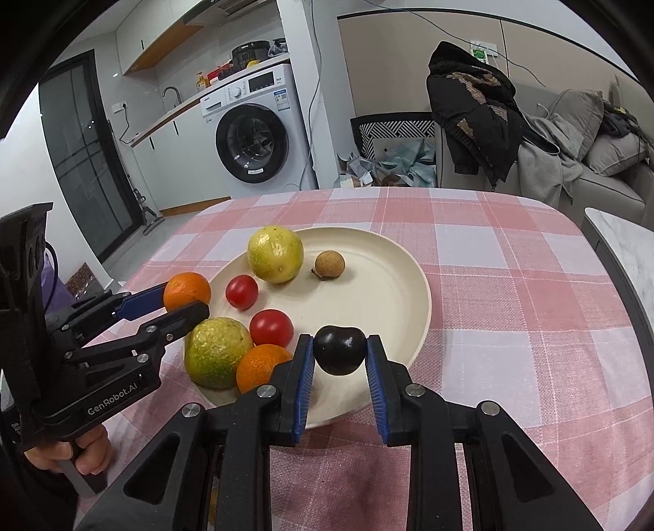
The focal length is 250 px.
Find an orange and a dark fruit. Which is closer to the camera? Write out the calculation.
Orange: pixel (257, 364), depth ~ 13.2 cm
Dark fruit: pixel (339, 349), depth ~ 11.1 cm
Compare the depths: 11.1 < 13.2
Closer to the camera: dark fruit
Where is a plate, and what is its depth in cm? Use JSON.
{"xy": [382, 295], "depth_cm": 19.9}
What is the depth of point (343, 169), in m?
1.263
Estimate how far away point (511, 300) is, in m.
0.173
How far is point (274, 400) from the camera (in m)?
0.075
